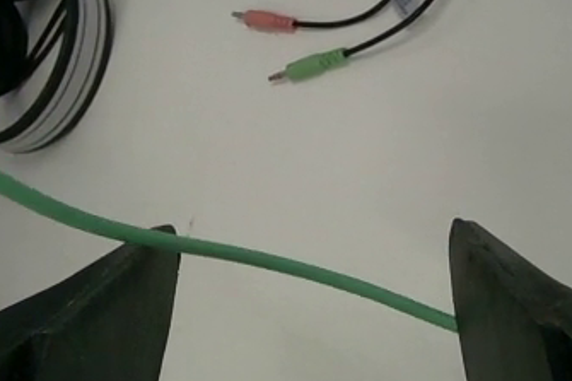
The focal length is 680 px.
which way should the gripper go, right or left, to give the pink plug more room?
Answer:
Right.
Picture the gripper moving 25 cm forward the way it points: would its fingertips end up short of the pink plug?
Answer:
Nope.
